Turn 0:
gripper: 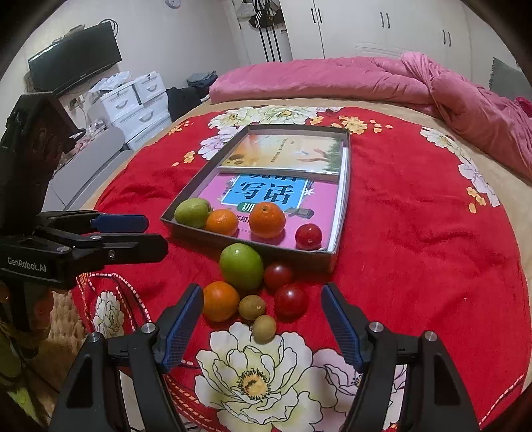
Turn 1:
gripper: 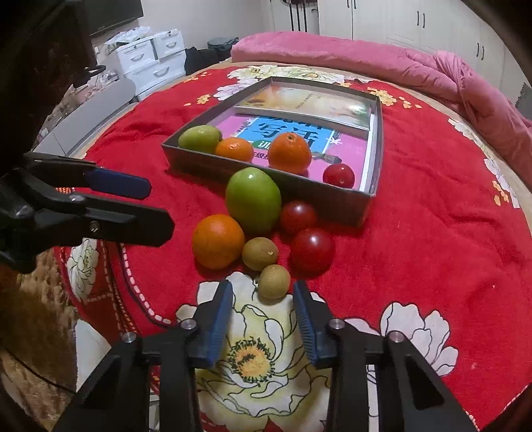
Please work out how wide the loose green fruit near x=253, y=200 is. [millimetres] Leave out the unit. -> 50
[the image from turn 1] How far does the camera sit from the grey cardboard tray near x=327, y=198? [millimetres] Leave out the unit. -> 150
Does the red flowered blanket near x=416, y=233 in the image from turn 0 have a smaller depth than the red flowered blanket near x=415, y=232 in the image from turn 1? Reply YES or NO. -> NO
